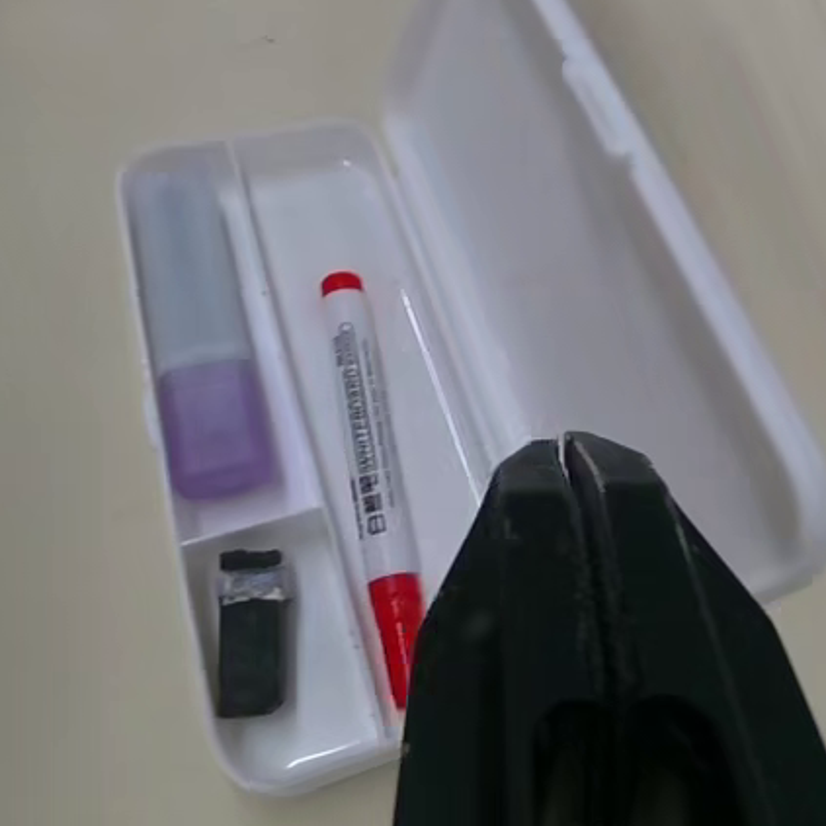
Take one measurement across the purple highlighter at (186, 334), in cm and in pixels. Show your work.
Actual size ≈ 2.8 cm
Opposite edges: (149, 341), (245, 325)
Size in pixels = sqrt((245 - 149)^2 + (341 - 325)^2) = 97 px
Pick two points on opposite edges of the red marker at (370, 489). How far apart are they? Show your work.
Actual size ≈ 1.3 cm
Opposite edges: (352, 493), (398, 484)
Size in pixels = sqrt((398 - 352)^2 + (493 - 484)^2) = 47 px
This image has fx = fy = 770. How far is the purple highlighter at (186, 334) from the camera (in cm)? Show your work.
Depth = focal length * actual size / size in pixels = 770 * 2.8 / 97 = 22.2 cm
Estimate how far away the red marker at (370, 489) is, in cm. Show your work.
Depth = focal length * actual size / size in pixels = 770 * 1.3 / 47 = 21.3 cm
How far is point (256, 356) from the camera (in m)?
0.240
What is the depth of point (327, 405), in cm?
23.5
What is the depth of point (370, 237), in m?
0.263
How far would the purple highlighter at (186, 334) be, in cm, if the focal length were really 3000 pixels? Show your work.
Depth = focal length * actual size / size in pixels = 3000 * 2.8 / 97 = 86.6 cm
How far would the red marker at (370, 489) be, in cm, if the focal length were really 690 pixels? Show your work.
Depth = focal length * actual size / size in pixels = 690 * 1.3 / 47 = 19.1 cm
